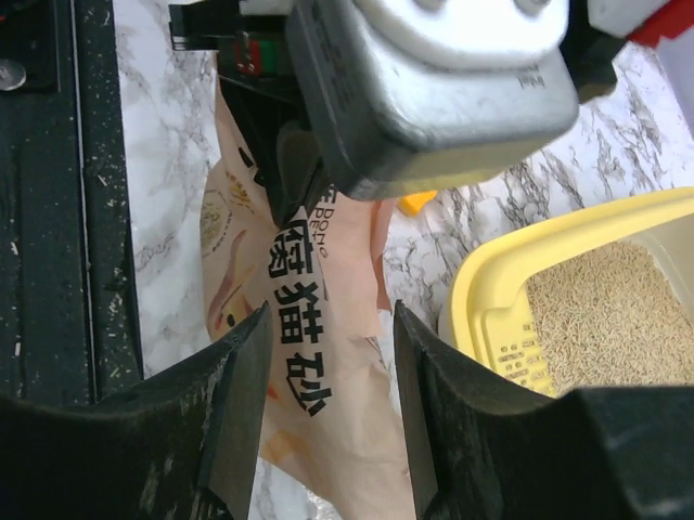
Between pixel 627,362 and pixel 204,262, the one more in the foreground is pixel 204,262.
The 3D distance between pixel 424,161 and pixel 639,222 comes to 33.0 centimetres.
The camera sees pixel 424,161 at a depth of 6.6 centimetres.
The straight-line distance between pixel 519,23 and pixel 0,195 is 39.3 centimetres.
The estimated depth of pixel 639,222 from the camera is 32.1 centimetres.
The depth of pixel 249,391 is 11.4 centimetres.
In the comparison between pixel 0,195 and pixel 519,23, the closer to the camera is pixel 519,23.
